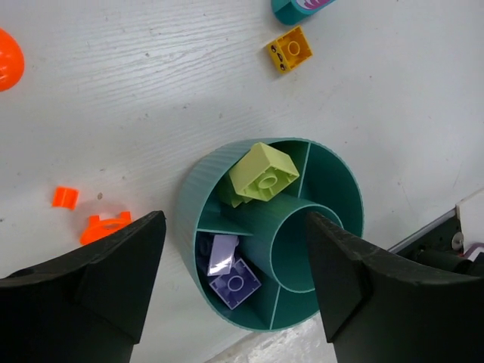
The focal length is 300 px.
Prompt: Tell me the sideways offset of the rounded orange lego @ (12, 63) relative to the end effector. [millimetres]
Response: Left 161mm

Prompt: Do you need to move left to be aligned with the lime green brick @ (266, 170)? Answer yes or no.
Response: No

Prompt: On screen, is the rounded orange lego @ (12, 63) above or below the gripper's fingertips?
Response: Above

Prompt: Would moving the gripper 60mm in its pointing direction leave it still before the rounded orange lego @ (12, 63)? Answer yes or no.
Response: Yes

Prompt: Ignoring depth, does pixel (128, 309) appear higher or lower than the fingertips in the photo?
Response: Lower

